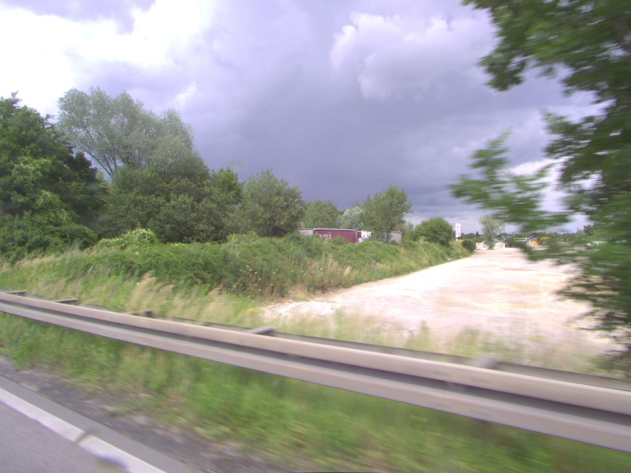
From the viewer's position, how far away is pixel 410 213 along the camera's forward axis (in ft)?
167

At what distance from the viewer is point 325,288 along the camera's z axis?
2672cm

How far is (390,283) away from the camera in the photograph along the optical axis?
31.7 meters

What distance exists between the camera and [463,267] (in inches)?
1933

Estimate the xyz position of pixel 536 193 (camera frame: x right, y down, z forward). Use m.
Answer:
(2.41, -0.45, 4.12)

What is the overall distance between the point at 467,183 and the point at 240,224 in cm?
2944

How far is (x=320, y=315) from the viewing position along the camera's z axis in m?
18.6

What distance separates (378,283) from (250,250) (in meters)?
12.4

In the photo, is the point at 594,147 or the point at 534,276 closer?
the point at 594,147

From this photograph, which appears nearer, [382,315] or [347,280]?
[382,315]

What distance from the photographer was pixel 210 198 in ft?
107

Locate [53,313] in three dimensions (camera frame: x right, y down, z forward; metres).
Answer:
(-3.63, 1.04, 5.55)

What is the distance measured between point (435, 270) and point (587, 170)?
135ft

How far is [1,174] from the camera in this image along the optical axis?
23366 millimetres

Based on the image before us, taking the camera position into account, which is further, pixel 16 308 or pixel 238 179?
pixel 238 179

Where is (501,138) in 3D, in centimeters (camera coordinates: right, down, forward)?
(199, -101, 409)

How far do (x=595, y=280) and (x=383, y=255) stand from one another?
1346 inches

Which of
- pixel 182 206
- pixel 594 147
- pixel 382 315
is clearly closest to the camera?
pixel 594 147

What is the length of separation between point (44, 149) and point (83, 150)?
4601 millimetres

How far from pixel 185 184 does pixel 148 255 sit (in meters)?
14.3

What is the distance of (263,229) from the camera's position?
126ft

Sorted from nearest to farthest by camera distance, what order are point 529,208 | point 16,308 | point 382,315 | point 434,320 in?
1. point 529,208
2. point 16,308
3. point 434,320
4. point 382,315

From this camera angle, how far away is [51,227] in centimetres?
2376
